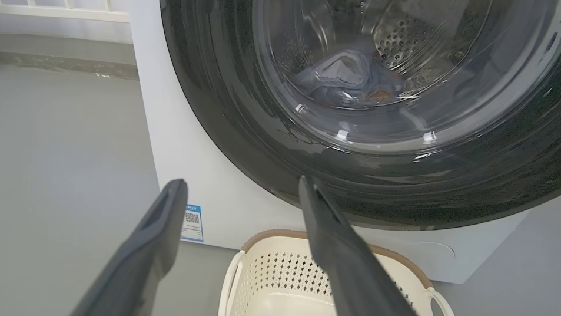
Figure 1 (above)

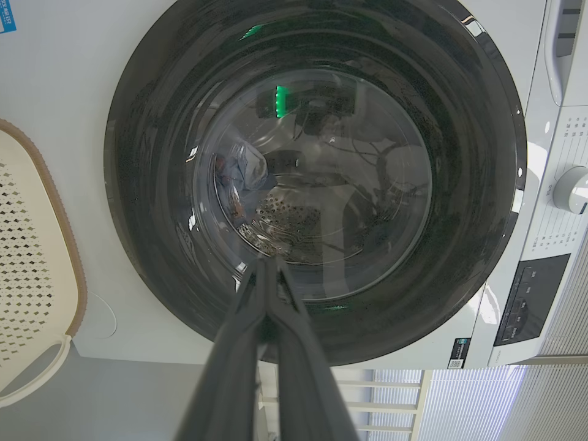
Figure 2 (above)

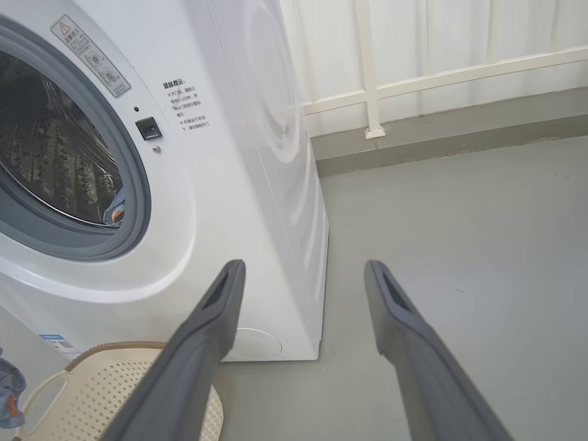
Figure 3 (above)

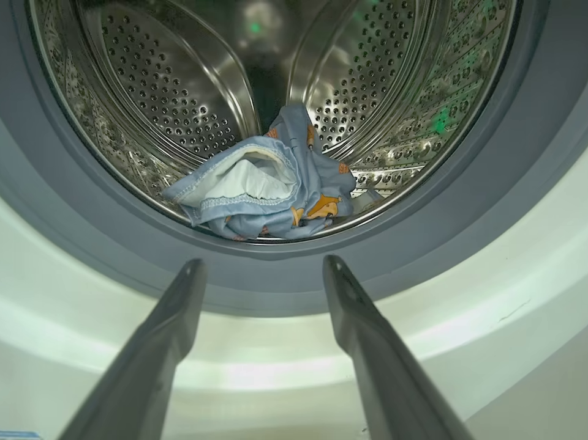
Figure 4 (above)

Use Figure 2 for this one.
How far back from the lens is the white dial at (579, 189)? 0.338 m
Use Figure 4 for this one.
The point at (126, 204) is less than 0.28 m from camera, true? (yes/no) yes
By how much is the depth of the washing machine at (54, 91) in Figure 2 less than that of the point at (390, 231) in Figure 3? 0.408 m
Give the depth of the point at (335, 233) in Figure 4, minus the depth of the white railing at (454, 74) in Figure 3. -0.621 m
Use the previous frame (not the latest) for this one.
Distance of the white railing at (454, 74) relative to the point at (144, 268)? 0.985 m
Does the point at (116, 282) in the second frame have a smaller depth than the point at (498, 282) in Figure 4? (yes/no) no
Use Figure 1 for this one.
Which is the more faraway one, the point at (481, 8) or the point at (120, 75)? the point at (120, 75)
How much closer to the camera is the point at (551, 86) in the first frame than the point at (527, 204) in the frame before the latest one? 0.368 m
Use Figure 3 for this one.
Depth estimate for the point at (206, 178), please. 0.309 m
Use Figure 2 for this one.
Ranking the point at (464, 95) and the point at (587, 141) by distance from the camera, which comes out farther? the point at (587, 141)
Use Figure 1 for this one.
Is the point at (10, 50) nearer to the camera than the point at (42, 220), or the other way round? the point at (42, 220)
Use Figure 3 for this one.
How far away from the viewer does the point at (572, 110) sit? 0.832 m
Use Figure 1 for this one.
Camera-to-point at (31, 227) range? 0.518 m
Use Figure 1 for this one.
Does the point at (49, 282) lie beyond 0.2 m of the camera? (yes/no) yes
